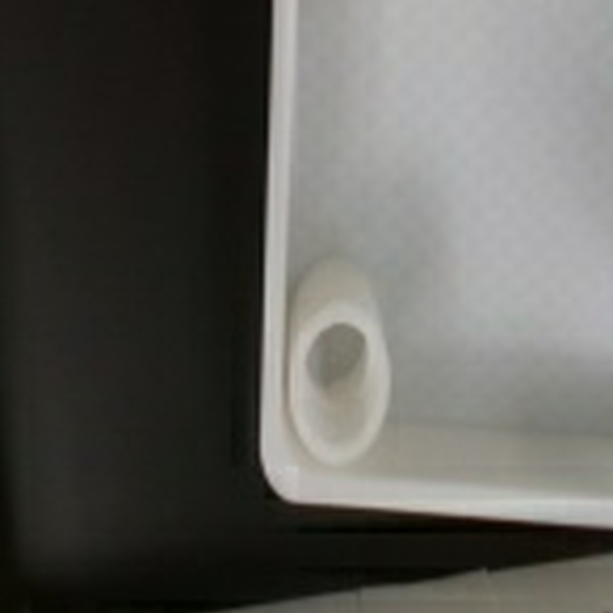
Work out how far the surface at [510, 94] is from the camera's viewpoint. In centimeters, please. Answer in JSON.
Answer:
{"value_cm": 23.0}
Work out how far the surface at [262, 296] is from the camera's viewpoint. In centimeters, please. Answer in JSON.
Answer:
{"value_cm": 24.2}
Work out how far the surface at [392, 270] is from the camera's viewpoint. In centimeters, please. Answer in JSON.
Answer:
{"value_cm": 24.1}
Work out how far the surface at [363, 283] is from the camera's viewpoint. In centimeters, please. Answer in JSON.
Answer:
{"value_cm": 23.1}
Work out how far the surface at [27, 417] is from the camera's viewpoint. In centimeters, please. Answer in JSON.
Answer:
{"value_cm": 24.8}
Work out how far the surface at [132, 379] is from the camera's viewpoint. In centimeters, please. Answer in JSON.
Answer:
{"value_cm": 24.7}
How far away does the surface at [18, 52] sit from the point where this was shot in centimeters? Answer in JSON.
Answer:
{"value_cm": 22.0}
